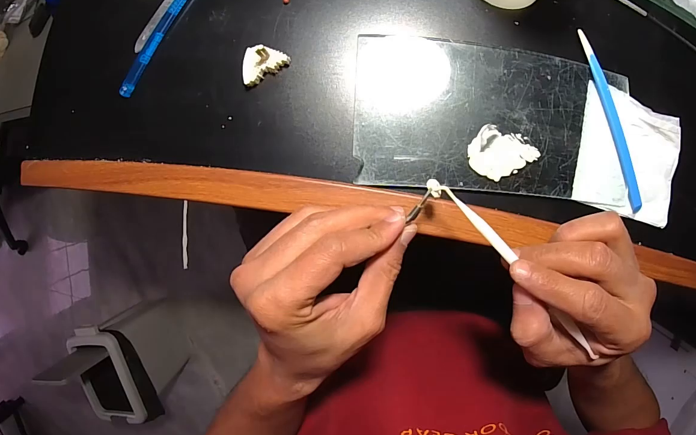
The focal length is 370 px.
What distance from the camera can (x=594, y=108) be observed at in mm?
213

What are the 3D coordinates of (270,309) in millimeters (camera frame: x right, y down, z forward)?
(-38, 44, 174)

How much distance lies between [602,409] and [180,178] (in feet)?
1.33

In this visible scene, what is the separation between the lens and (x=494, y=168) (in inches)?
8.82

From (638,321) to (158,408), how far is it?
1098mm

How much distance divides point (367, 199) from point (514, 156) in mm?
101

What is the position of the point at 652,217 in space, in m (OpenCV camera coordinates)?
(0.233, -0.010, 0.213)

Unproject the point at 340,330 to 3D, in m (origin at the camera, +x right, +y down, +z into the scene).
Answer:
(-0.005, 0.063, 0.201)

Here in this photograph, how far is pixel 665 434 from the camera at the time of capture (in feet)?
0.75

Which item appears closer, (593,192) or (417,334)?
(593,192)

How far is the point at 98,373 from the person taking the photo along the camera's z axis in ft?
4.54

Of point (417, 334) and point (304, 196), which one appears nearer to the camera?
point (304, 196)

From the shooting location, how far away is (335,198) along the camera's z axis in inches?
9.35

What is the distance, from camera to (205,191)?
0.24 metres

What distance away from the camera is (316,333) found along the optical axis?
0.626 ft

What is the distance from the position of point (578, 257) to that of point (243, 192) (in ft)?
0.68

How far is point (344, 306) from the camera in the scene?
0.674 ft

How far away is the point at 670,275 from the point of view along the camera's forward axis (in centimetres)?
21.7

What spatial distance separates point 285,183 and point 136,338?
112.0 centimetres

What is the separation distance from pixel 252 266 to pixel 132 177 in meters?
0.14
